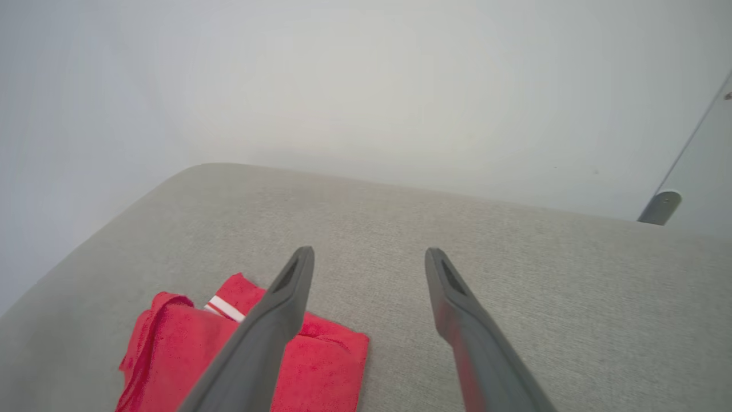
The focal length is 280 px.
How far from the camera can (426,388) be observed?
0.24 m

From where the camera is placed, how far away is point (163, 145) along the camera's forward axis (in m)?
0.95

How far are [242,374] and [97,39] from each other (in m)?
1.01

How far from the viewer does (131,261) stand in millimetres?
427

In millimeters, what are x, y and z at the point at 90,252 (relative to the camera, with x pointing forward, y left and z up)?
(478, 479, -82)

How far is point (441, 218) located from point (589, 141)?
313mm

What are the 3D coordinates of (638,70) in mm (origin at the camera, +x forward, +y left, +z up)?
(381, -391, 194)

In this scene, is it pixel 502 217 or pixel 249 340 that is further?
pixel 502 217

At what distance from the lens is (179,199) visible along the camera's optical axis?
0.55 meters

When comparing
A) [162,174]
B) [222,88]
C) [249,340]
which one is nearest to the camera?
[249,340]

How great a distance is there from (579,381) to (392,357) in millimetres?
154

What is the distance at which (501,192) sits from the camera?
59.6 centimetres

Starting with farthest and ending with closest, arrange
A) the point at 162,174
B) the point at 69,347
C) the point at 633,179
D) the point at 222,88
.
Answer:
the point at 162,174
the point at 222,88
the point at 633,179
the point at 69,347

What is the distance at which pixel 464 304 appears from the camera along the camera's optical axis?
7.8cm

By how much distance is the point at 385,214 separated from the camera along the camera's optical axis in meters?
0.41

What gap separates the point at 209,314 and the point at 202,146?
0.78 metres

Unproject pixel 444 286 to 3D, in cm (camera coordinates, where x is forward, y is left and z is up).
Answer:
(8.5, -2.4, -2.4)

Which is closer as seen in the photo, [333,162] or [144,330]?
[144,330]

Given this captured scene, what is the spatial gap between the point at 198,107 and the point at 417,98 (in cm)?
62.1

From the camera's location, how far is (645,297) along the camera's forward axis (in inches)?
10.48

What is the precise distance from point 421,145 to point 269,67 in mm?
375

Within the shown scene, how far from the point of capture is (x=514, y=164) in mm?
546

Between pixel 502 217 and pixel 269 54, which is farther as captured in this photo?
pixel 269 54
